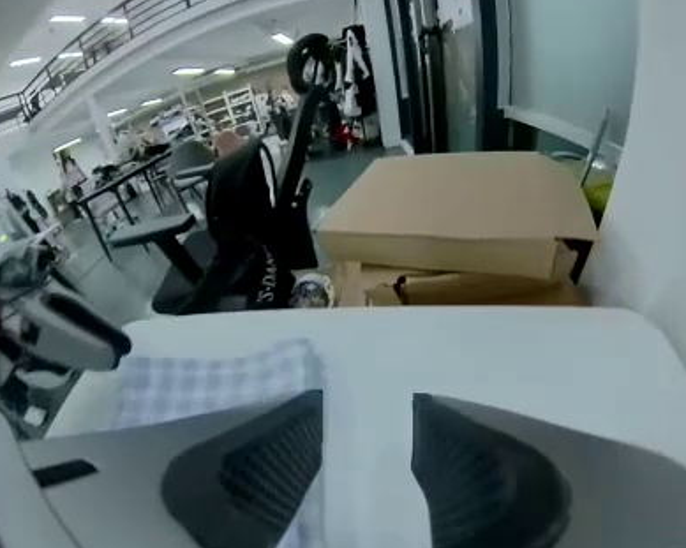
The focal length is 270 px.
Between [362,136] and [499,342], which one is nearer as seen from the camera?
[499,342]

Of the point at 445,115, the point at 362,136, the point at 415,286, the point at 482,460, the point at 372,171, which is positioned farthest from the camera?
the point at 362,136

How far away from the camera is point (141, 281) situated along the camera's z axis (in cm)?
197.4

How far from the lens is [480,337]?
191 mm

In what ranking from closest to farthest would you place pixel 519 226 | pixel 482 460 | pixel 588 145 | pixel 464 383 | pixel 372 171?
pixel 482 460 → pixel 464 383 → pixel 519 226 → pixel 372 171 → pixel 588 145

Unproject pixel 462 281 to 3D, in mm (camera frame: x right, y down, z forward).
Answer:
(118, 7, 246)

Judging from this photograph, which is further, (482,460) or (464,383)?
(464,383)

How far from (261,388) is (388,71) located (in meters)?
3.60

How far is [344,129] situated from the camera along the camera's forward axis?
326.3 cm

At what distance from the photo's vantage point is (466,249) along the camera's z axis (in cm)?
22.4

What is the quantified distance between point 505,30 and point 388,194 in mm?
1000

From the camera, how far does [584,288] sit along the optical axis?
236 mm

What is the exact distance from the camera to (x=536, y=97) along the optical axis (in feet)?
2.16

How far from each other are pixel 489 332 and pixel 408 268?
11.1 centimetres

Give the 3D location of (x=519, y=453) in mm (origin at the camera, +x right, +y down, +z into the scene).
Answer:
(44, 47, 52)

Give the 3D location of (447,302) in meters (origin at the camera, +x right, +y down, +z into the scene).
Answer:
(0.106, 0.030, 0.259)

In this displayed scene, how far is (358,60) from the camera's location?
260.3 centimetres

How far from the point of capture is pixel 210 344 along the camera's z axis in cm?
24.8

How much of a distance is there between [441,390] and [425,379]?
0.01 meters

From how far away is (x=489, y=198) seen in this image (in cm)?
24.2

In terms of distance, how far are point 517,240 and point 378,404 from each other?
0.17 meters

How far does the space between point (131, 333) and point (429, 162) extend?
0.45 m
